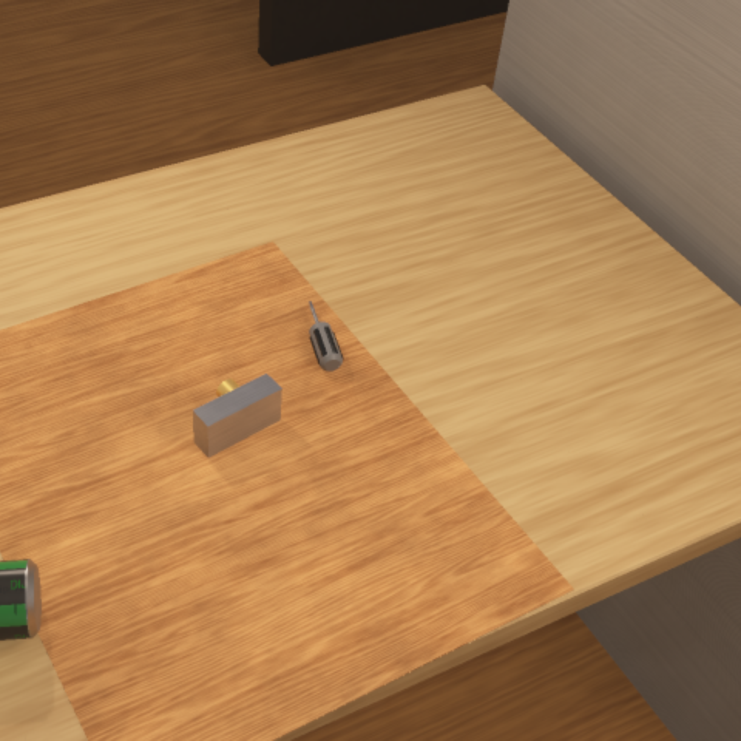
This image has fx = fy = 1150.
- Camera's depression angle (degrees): 45
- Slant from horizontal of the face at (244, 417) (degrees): 89
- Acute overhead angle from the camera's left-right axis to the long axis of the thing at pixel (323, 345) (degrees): 74
